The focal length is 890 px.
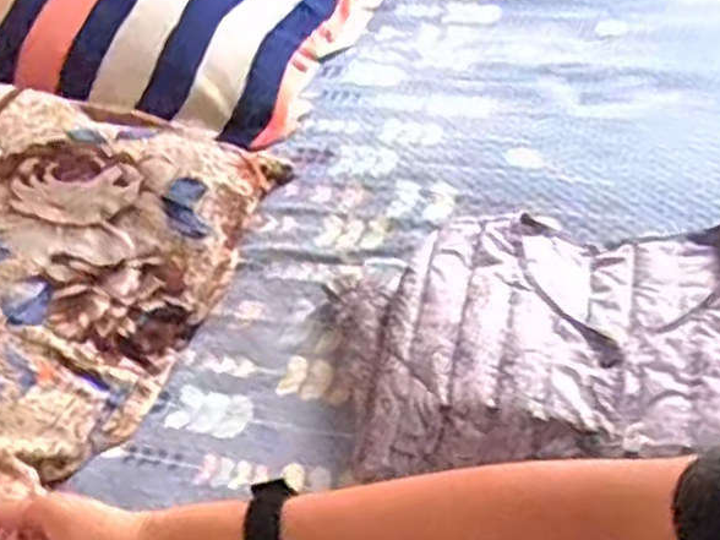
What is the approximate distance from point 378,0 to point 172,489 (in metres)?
0.89

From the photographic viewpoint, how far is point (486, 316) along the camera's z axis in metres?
0.77

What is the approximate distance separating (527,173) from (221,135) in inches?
14.14

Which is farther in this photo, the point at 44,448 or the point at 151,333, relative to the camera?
the point at 151,333

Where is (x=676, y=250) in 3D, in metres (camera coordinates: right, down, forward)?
(0.287, -0.014, 0.849)

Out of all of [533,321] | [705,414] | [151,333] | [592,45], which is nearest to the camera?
[705,414]

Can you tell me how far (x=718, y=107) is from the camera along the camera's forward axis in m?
1.11

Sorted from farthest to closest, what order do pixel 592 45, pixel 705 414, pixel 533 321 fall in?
pixel 592 45 > pixel 533 321 > pixel 705 414

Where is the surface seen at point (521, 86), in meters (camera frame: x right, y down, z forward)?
(0.198, -0.224, 1.173)

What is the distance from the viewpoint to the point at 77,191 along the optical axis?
0.92 meters

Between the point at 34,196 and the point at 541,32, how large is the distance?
2.399 feet

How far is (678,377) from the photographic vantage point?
0.73 m

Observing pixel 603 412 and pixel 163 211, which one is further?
pixel 163 211

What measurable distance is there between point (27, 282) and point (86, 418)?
0.15 meters

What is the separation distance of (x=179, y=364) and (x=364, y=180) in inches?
12.54

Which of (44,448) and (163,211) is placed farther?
(163,211)

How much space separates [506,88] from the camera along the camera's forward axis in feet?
3.85

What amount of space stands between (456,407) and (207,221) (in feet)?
1.21

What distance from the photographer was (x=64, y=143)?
37.84 inches

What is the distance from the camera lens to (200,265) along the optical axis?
0.92 metres

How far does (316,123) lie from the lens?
1125 mm

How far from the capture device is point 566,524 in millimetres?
387

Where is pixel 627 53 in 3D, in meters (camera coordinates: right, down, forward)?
(0.347, -0.278, 1.249)
